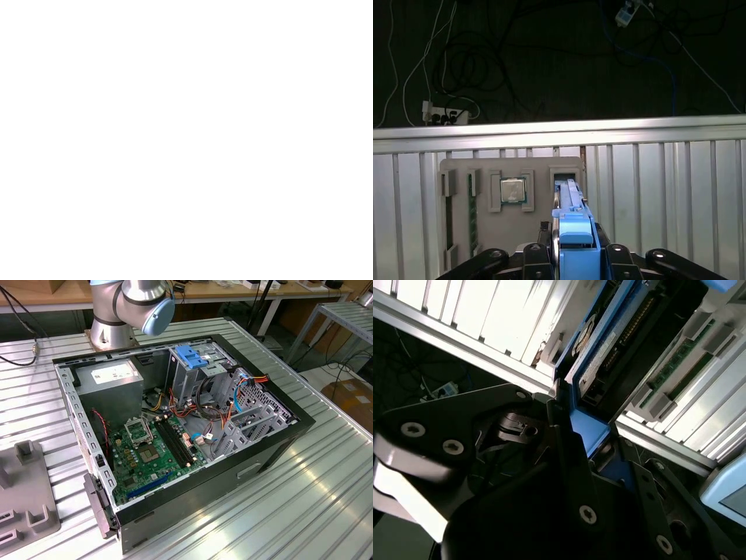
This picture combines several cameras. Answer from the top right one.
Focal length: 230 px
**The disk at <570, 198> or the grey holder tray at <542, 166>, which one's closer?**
the disk

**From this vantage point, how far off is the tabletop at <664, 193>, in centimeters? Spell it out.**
thirty-five centimetres

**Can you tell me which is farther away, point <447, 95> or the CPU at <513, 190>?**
point <447, 95>

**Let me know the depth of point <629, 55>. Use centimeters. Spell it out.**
one hundred nineteen centimetres

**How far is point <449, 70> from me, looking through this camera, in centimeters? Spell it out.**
one hundred seventeen centimetres

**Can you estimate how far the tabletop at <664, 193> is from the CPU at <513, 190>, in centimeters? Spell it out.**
twenty-three centimetres

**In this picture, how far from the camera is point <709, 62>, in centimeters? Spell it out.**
one hundred twenty centimetres

